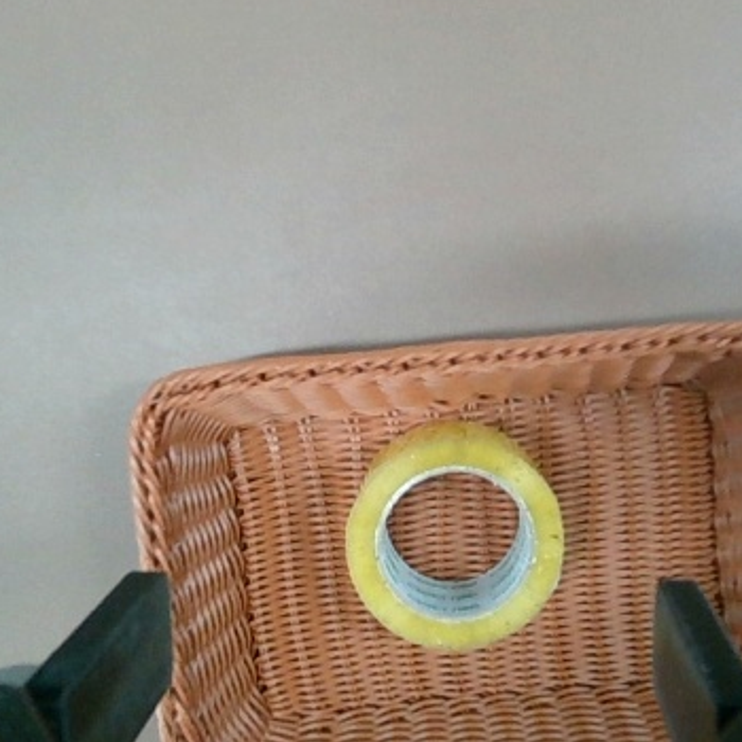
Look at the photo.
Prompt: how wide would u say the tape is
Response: 4.4 in.

